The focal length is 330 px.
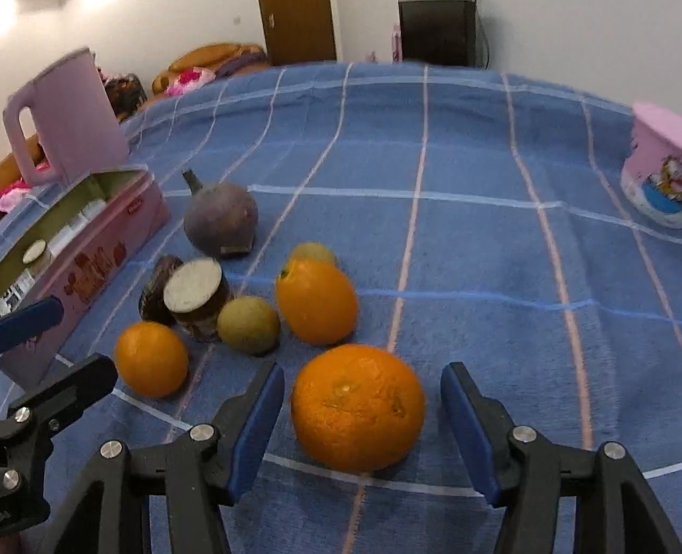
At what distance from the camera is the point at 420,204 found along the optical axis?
0.705ft

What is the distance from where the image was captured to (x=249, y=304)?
14.2cm

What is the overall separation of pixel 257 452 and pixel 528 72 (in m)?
1.513

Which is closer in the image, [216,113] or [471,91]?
[471,91]

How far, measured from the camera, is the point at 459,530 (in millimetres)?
83

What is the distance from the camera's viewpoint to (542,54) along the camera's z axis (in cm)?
87.8

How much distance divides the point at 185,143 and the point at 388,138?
0.268 metres

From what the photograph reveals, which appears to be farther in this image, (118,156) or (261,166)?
(118,156)

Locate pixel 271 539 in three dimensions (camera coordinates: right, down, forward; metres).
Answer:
(-0.027, 0.096, 0.090)

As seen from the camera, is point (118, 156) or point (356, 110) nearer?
point (356, 110)

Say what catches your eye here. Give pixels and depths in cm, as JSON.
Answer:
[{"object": "big orange", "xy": [358, 407], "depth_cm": 9.4}, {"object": "bench", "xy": [517, 257], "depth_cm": 16.7}]

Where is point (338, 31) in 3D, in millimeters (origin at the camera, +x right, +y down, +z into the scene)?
(-81, -3221, 3420)

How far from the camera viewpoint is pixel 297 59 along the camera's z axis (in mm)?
3528

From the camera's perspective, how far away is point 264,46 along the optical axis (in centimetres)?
329.2

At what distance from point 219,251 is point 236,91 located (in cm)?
29.5

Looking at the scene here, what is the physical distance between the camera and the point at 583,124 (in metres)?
0.240

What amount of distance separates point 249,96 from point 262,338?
0.344 m

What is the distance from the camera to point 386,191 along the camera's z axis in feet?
0.761
